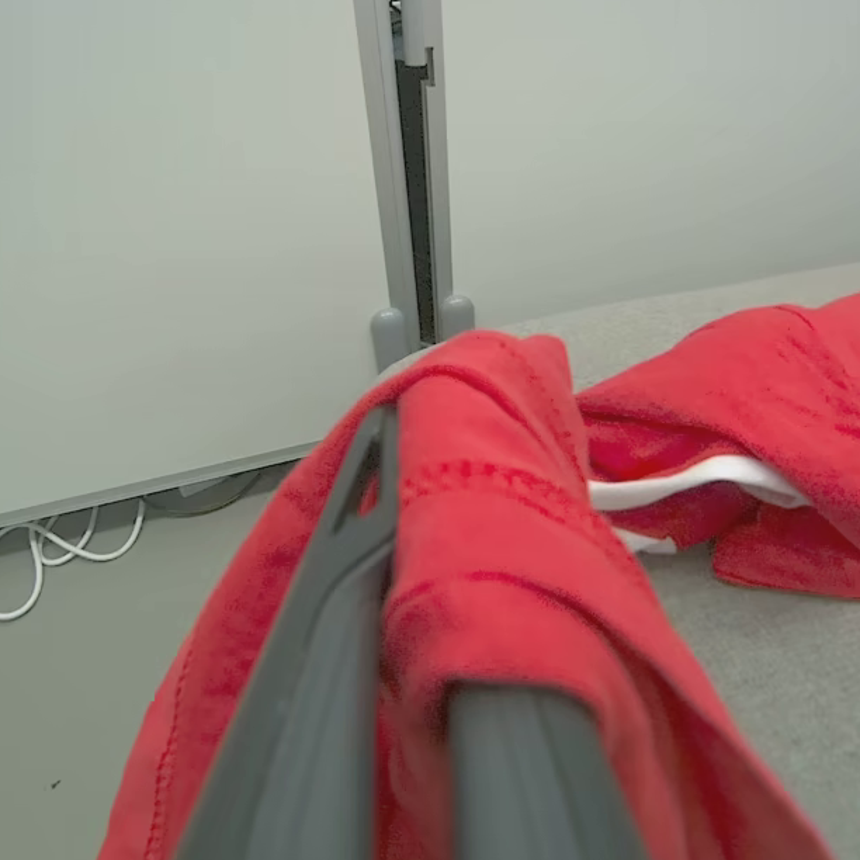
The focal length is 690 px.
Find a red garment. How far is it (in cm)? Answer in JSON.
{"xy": [808, 388], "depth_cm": 24.5}
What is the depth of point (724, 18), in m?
0.66
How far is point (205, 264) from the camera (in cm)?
68.1
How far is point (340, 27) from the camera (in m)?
0.59
